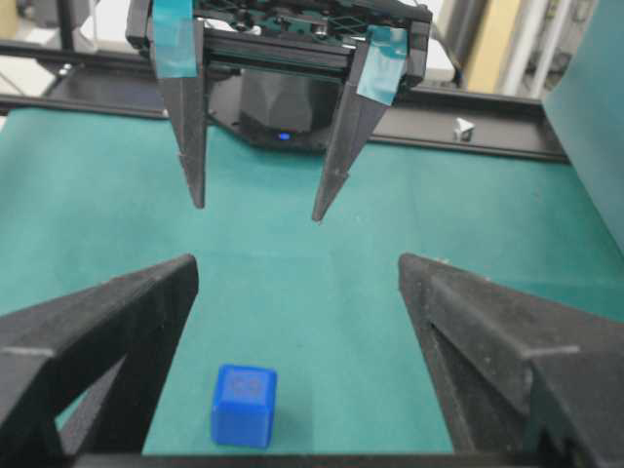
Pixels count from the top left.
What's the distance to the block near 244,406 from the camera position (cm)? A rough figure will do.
The distance from the camera to the block near 244,406 is 37cm.
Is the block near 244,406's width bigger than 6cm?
no
